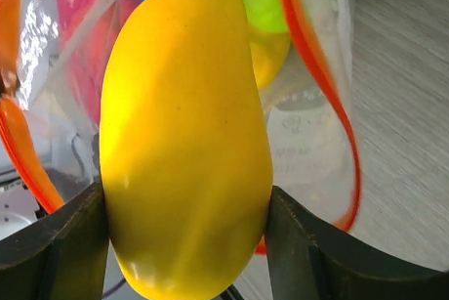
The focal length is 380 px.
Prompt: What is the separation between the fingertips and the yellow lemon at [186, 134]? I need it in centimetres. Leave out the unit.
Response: 3.9

